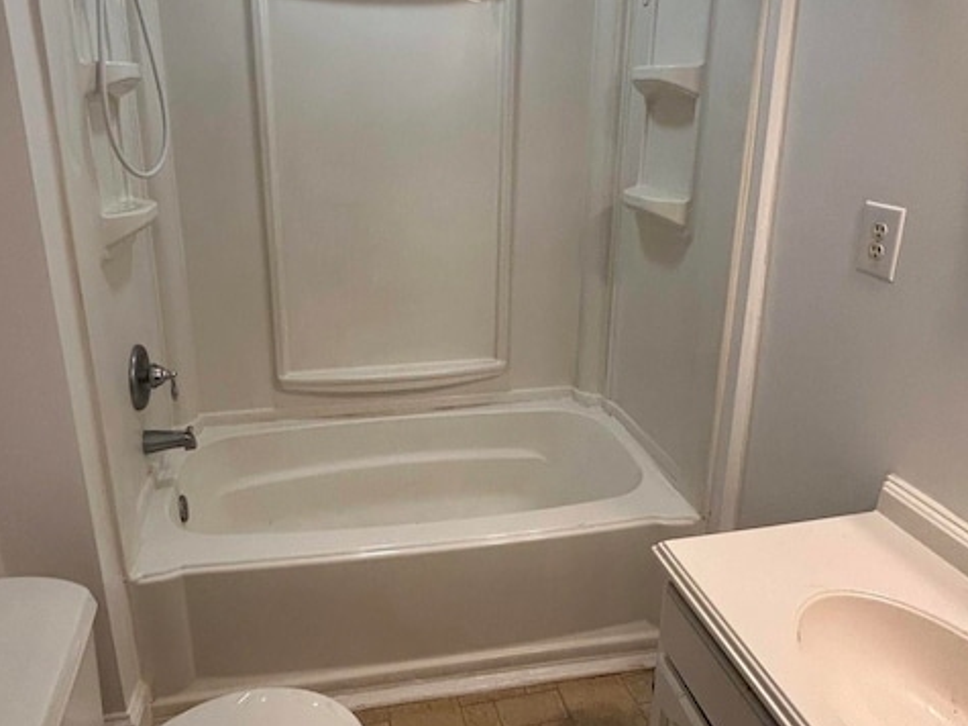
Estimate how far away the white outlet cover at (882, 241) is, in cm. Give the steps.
Opposite edges: (885, 203), (873, 277)
Real size ~ 13.2 cm
Apparent size = sqrt((885 - 873)**2 + (277 - 203)**2) = 75 px
Focal length ~ 720 px
Distance from the camera = focal length * real size / apparent size = 720 * 13.2 / 75 = 126.7 cm
